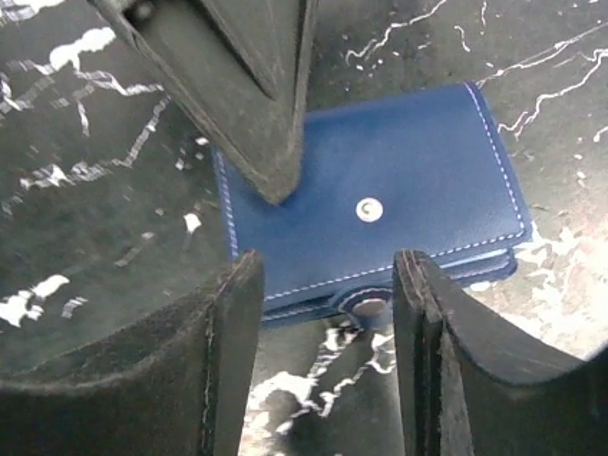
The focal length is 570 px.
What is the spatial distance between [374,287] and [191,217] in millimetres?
80

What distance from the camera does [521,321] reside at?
0.662 feet

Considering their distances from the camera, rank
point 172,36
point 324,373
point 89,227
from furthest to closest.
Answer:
point 89,227 > point 324,373 > point 172,36

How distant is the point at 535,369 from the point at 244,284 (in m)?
0.072

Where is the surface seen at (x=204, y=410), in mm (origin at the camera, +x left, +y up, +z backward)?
(16, -30, -97)

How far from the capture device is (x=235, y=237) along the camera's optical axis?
0.670ft

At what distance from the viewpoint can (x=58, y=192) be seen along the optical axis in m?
0.235

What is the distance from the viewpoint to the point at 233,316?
0.114 m

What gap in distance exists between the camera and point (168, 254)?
0.224m

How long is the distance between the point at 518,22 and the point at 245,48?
131 millimetres

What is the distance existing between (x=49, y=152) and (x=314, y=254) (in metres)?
0.123

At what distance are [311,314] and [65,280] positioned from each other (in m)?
0.097

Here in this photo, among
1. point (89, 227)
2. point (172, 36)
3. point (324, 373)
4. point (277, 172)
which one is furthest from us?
point (89, 227)

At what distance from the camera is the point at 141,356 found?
0.079m

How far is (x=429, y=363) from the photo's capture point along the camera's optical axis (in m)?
0.088

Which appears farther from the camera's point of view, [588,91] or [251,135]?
[588,91]

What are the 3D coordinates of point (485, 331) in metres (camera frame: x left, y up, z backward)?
(-0.027, -0.015, -0.081)

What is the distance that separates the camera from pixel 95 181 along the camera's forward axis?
0.235 m

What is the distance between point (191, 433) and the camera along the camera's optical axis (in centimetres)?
9.1

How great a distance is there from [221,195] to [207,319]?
118 mm

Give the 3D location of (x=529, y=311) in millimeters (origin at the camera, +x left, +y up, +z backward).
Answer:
(-83, -31, -202)

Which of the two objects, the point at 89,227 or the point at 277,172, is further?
the point at 89,227

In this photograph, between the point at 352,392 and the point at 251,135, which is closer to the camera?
the point at 251,135
